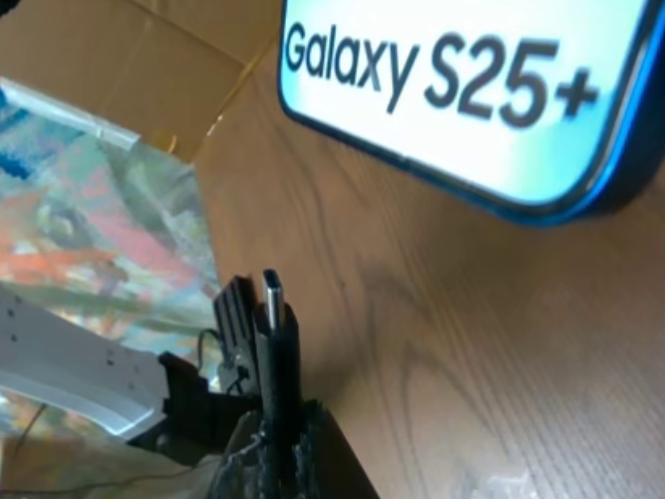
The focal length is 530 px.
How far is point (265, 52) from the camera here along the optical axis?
2.779 feet

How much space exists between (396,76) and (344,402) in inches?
18.48

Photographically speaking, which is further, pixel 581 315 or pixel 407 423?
pixel 407 423

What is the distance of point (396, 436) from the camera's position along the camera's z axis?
45.4 cm

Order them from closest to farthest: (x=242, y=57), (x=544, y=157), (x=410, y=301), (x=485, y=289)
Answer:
1. (x=544, y=157)
2. (x=485, y=289)
3. (x=410, y=301)
4. (x=242, y=57)

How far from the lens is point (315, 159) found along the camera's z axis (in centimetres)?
66.0

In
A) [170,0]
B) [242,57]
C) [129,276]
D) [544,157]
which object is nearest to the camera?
[544,157]

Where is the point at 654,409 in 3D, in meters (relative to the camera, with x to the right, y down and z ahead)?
(0.189, 0.095, 0.329)

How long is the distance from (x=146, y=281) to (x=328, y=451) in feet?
3.75

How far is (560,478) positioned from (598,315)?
0.358 ft

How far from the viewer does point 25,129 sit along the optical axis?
81.8 centimetres

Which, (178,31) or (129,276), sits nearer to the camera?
(178,31)

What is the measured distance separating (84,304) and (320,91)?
1.19 metres

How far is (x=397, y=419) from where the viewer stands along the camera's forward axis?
18.03 inches

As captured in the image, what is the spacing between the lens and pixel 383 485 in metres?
0.45

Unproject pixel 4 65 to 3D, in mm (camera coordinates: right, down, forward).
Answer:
(-491, -277, 734)

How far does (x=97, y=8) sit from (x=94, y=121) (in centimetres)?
18.6

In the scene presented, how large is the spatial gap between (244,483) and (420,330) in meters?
0.41

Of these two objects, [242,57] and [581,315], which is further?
[242,57]

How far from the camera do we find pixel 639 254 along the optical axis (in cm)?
36.1

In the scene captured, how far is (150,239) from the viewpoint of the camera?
106.1 centimetres

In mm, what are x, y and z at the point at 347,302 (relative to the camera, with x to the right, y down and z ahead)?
(14, 55, 544)

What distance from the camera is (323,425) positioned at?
0.09m
